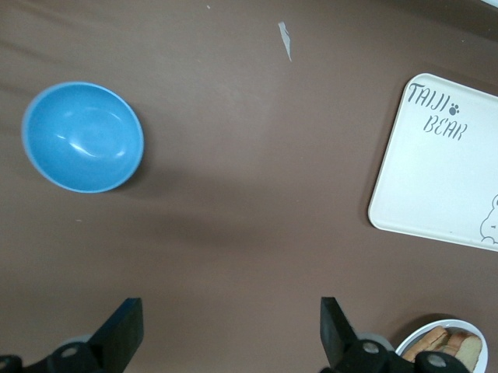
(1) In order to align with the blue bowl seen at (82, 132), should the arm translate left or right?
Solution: Left.
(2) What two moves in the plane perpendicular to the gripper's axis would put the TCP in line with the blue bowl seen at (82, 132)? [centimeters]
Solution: 21.3 centimeters left / 11.8 centimeters up.
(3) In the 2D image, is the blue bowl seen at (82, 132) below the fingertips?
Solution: No.
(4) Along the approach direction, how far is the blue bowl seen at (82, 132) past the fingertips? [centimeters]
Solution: 24.1 centimeters.
